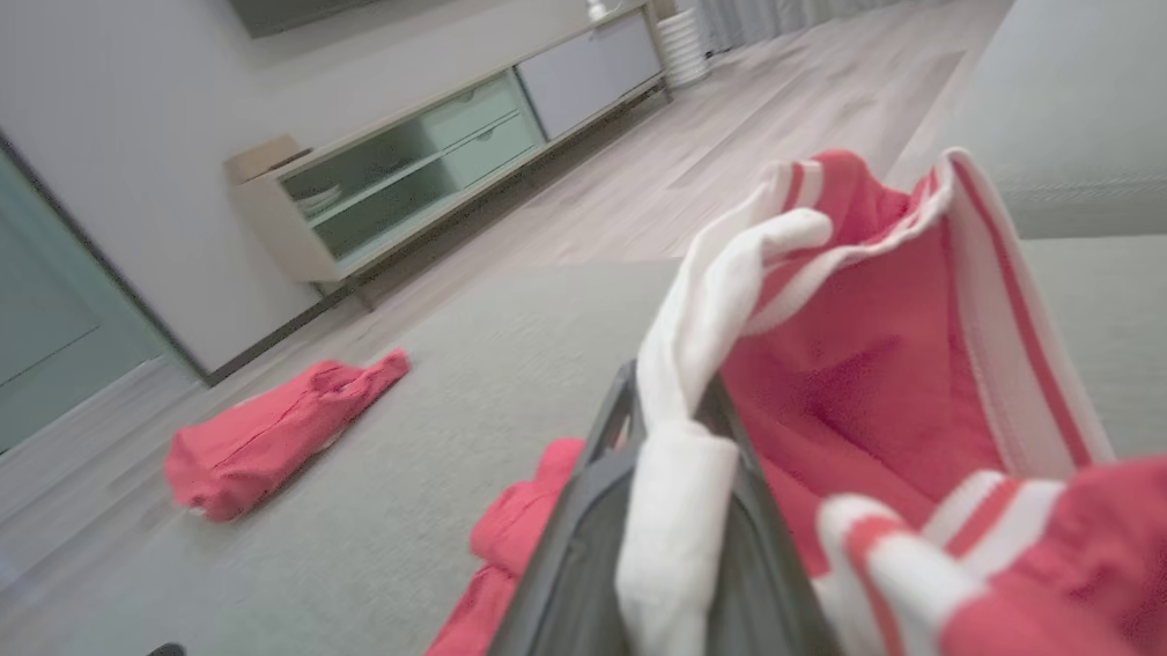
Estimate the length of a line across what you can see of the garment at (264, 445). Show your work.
Actual span ≈ 17.1 cm
Opposite edges: (172, 490), (391, 385)
Span in pixels = sqrt((391 - 172)^2 + (490 - 385)^2) = 243 px
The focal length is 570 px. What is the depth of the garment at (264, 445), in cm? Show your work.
Distance from the camera = focal length * actual span / span in pixels = 570 * 17.1 / 243 = 40.1 cm
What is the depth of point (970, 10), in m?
2.33
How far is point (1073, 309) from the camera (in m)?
0.24
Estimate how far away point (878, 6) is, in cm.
310.8
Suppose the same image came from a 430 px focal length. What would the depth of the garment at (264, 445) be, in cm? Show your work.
Distance from the camera = focal length * actual span / span in pixels = 430 * 17.1 / 243 = 30.3 cm
